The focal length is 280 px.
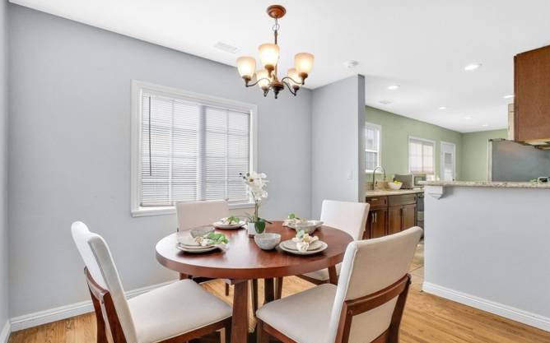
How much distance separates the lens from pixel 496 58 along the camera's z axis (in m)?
2.96

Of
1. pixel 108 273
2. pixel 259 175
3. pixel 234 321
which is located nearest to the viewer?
pixel 108 273

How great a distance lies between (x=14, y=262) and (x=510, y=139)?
460 cm

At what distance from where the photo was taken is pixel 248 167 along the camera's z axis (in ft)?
11.5

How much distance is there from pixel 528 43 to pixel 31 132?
440 cm

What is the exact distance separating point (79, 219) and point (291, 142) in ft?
8.11

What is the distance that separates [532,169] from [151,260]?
4500mm

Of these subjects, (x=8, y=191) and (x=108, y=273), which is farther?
(x=8, y=191)

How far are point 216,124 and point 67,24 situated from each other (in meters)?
1.51

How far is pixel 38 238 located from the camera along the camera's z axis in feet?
7.50

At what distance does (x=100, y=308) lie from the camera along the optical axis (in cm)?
129

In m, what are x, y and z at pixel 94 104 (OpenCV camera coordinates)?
(-1.55, -0.57, 2.51)

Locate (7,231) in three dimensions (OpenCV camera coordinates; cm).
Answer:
(-196, 44, 217)

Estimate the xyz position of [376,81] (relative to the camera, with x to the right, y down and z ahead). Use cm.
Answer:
(140, -123, 381)

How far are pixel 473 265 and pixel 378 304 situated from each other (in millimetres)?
1933

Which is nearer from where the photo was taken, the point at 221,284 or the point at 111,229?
the point at 111,229

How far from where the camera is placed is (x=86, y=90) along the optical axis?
2484 millimetres

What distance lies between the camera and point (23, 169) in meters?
2.24

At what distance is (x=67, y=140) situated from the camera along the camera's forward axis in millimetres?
2397

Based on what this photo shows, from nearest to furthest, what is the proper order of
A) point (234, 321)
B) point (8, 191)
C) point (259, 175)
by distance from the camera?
point (234, 321)
point (259, 175)
point (8, 191)

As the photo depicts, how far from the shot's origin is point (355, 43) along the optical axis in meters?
2.71

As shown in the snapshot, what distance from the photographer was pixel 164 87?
287 cm
